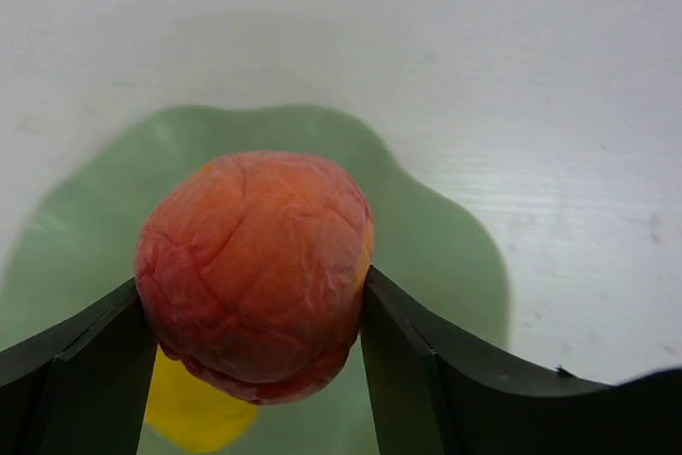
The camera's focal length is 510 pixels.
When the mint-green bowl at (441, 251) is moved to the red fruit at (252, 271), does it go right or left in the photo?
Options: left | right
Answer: left
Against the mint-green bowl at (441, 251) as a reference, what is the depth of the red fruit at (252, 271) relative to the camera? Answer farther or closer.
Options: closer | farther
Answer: closer
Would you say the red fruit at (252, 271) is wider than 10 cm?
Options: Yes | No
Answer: No
